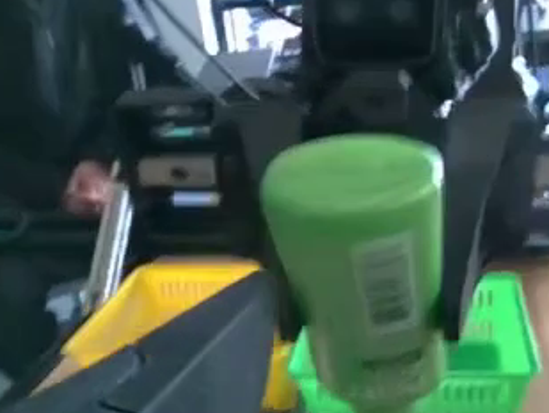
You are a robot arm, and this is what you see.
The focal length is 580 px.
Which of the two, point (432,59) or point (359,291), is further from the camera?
Point (432,59)
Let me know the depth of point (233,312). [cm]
~8.6 cm
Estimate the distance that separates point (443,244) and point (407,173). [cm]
~3.6 cm
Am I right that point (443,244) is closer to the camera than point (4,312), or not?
Yes
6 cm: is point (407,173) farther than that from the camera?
Yes
